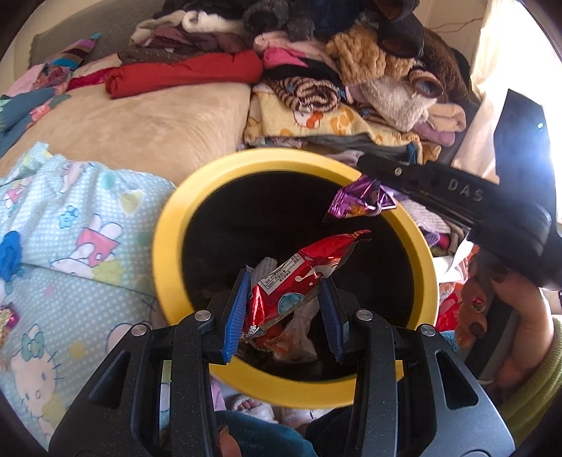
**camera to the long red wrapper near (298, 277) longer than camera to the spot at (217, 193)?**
nope

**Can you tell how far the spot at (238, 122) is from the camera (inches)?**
Maybe 22.2 inches.

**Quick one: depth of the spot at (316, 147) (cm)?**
Its depth is about 74.2 centimeters.

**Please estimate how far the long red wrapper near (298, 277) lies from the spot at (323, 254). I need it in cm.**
Estimated: 1.9 centimeters.

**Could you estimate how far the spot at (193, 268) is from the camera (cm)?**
Its depth is about 16.3 centimeters.

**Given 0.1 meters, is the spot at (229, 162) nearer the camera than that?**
nope

